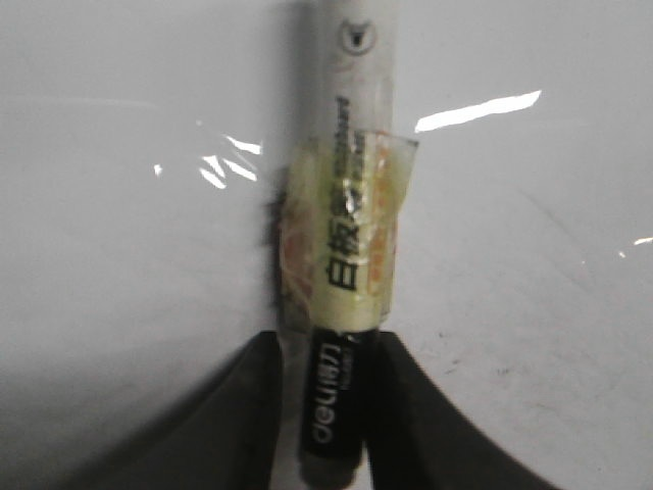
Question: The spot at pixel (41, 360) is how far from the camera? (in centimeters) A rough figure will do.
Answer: Roughly 11 cm.

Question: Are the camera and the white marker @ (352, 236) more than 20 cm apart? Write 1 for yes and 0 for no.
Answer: 0

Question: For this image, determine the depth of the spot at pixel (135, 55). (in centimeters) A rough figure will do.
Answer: Around 10 cm.

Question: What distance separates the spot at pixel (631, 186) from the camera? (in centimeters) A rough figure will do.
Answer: Somewhere near 16 cm.

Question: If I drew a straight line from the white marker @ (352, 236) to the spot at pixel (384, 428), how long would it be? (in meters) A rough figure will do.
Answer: ~0.04 m

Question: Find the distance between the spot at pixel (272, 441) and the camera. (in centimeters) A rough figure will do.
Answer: About 11 cm from the camera.

